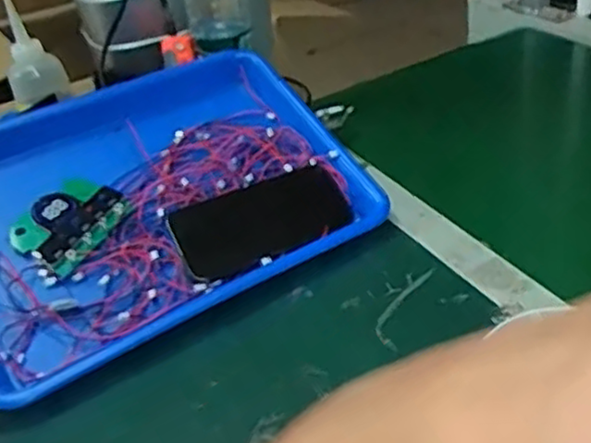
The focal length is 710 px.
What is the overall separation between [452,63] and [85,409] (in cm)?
59.9

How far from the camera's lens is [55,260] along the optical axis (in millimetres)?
561

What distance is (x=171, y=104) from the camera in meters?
0.682

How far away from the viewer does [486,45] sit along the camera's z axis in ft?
3.006

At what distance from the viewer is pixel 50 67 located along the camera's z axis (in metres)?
0.774

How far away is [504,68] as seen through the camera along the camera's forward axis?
3.072 ft

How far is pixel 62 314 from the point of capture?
0.542 meters

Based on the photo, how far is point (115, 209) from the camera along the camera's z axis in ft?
1.939

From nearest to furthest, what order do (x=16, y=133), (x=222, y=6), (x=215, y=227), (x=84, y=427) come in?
(x=84, y=427), (x=215, y=227), (x=16, y=133), (x=222, y=6)

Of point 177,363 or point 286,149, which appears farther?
point 286,149

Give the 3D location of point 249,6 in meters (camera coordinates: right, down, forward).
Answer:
(-0.050, -0.232, 0.762)

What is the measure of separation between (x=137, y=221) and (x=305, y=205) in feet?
0.449

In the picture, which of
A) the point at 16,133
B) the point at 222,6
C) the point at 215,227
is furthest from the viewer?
the point at 222,6

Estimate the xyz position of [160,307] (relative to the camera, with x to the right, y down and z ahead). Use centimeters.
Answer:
(-9.9, 6.3, 53.7)

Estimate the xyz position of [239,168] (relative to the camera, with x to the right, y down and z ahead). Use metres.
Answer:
(-0.049, -0.047, 0.628)

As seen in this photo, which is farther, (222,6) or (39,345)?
(222,6)

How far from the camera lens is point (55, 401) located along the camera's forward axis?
0.488 meters

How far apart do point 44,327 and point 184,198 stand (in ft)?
0.481

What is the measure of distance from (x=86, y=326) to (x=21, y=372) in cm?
5.1

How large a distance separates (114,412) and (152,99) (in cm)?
29.9

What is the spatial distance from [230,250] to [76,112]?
0.207m

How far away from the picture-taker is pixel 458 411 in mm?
139
